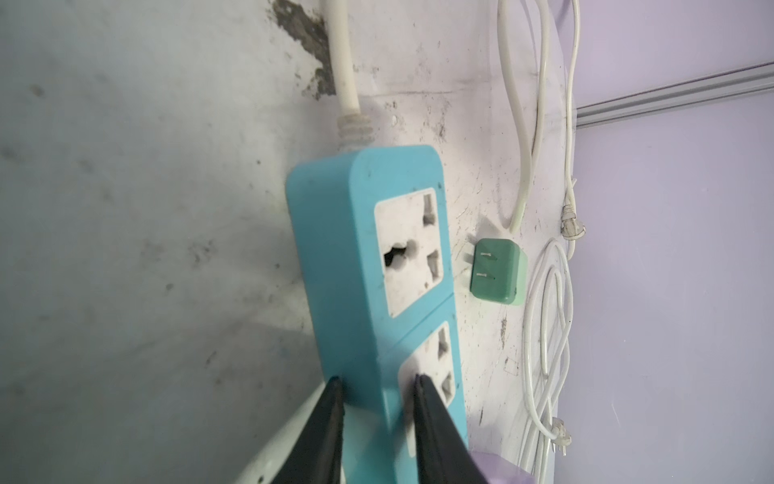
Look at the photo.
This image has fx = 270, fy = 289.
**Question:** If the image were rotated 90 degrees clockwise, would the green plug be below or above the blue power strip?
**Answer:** Below

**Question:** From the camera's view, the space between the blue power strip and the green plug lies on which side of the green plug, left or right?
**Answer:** Left

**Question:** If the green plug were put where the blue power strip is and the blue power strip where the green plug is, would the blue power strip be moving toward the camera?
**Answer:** No

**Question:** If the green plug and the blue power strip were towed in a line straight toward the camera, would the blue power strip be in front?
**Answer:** Yes

